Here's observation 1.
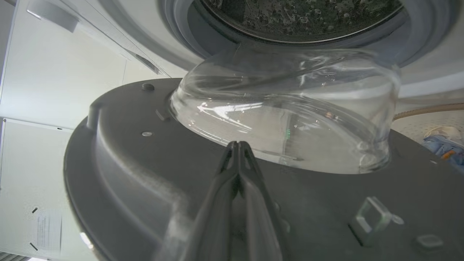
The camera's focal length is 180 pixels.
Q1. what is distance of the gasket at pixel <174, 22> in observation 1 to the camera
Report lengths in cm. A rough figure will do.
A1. 22 centimetres

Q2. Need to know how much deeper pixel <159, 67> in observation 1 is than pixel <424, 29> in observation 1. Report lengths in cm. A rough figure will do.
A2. 26 centimetres

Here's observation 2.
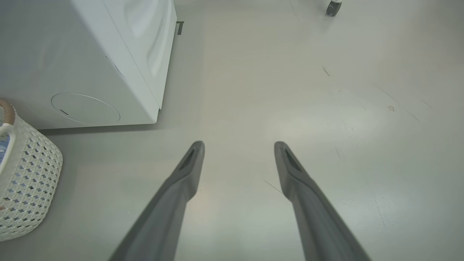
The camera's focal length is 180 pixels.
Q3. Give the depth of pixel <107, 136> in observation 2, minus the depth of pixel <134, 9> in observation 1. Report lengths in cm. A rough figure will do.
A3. 18 centimetres

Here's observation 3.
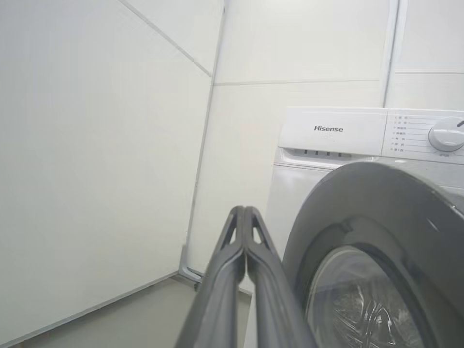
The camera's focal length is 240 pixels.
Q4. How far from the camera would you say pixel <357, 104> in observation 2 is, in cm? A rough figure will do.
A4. 45 centimetres

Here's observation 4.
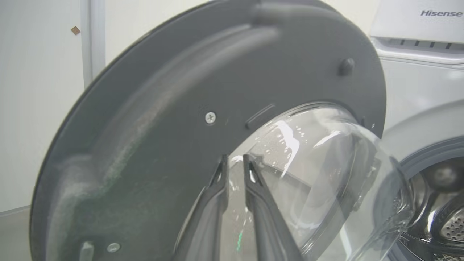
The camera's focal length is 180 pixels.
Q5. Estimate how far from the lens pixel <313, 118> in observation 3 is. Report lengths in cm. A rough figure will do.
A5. 51 centimetres

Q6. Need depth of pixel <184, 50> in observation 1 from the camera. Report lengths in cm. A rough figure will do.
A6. 32 centimetres

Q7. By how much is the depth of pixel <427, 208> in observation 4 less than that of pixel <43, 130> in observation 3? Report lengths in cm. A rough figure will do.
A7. 32 centimetres

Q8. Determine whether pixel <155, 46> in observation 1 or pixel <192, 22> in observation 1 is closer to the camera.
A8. Pixel <192, 22> in observation 1

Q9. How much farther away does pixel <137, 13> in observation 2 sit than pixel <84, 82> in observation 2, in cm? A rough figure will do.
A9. 5 centimetres

